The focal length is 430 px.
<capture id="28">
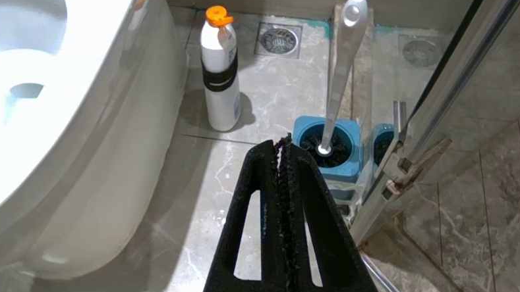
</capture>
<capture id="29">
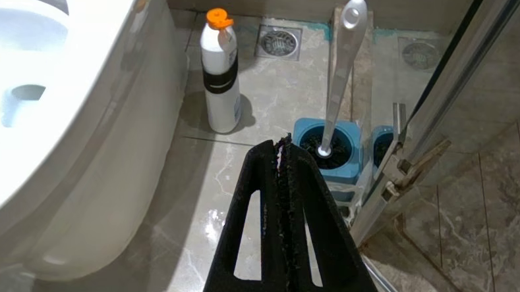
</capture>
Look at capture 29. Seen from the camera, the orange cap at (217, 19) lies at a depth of 61 cm.
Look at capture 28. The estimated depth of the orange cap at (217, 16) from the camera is 61 cm.
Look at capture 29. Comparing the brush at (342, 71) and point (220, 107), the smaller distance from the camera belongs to the brush at (342, 71).
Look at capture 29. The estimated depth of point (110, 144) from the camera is 52 cm.
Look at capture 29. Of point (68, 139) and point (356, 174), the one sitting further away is point (356, 174).
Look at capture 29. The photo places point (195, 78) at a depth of 90 cm.
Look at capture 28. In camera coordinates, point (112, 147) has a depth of 53 cm.
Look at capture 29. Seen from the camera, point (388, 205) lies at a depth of 52 cm.
